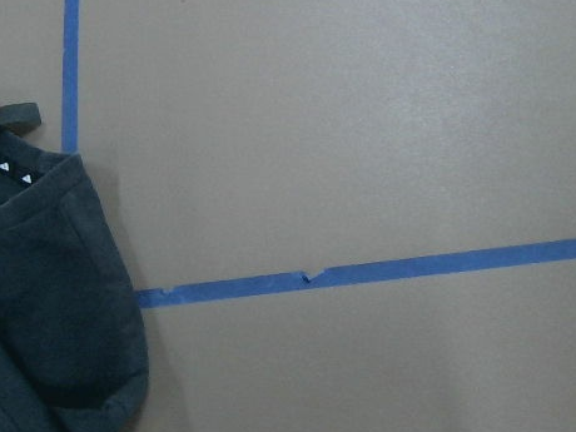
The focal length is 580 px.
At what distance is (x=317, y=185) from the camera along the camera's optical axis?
1.029ft

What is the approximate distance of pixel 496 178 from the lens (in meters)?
0.31

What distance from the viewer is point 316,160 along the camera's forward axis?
1.044 ft

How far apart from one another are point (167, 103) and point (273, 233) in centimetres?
10.3

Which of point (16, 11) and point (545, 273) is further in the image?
point (16, 11)

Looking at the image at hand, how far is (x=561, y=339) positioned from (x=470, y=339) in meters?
0.04

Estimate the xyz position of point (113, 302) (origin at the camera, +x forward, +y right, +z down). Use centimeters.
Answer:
(29.2, -8.9, 4.4)

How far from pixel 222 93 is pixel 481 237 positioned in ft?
0.54

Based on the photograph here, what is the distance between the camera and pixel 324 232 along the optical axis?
0.30 m

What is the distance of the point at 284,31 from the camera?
1.136 ft

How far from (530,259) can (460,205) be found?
42mm

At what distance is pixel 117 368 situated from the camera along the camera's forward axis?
0.919 ft

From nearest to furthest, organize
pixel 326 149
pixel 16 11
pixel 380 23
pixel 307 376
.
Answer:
pixel 307 376, pixel 326 149, pixel 380 23, pixel 16 11

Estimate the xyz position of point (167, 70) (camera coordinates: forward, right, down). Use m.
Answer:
(0.344, -0.073, -0.088)

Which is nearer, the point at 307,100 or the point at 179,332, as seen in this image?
the point at 179,332

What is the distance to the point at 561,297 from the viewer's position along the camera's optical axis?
0.29 m

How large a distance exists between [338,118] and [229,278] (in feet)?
0.35

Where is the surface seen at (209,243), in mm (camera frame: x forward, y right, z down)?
(307, -42, 15)

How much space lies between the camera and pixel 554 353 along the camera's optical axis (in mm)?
279

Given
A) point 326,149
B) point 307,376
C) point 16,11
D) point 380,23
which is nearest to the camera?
point 307,376

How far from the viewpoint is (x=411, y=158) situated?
31.5 centimetres

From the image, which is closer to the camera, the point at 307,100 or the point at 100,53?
the point at 307,100

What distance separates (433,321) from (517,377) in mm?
44
